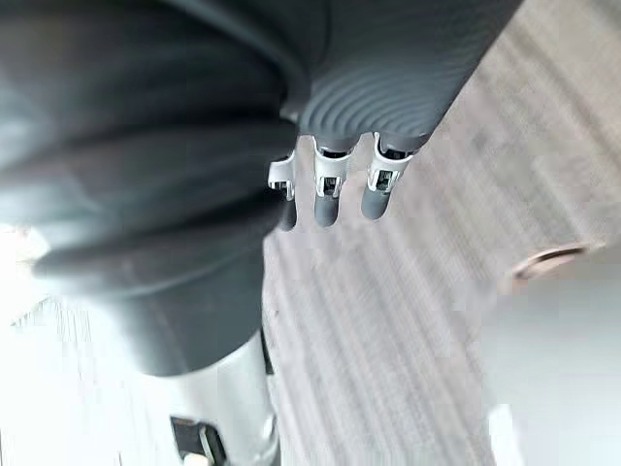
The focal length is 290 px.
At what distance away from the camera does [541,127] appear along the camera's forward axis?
491 millimetres

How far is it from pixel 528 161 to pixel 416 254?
24.1 centimetres

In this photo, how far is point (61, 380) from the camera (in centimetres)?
132.6

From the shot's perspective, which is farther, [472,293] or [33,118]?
[472,293]

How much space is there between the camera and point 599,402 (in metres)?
0.108

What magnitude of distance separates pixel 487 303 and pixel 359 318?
237mm

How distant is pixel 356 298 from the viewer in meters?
0.630

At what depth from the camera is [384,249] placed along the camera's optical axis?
610mm

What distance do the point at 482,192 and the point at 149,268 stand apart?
1.963 ft

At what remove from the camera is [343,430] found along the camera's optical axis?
24.02 inches

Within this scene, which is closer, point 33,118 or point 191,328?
point 33,118

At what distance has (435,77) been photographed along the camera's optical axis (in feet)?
0.238

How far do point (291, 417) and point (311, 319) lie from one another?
0.759ft

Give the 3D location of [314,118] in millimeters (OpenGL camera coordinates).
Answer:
(3, 34, -80)

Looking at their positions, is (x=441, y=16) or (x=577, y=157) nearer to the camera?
(x=441, y=16)

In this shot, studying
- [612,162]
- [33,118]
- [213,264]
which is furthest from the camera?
[612,162]

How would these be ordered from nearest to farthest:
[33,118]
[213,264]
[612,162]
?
[33,118], [213,264], [612,162]

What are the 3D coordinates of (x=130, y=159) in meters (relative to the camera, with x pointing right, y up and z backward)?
(-0.026, 0.013, -0.044)

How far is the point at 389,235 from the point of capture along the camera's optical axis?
608 mm

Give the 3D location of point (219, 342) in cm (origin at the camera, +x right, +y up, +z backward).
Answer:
(-1.8, -2.1, -6.5)

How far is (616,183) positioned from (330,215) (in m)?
0.527

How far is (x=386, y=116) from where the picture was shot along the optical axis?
0.084 m

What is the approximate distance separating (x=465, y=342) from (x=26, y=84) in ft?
1.983
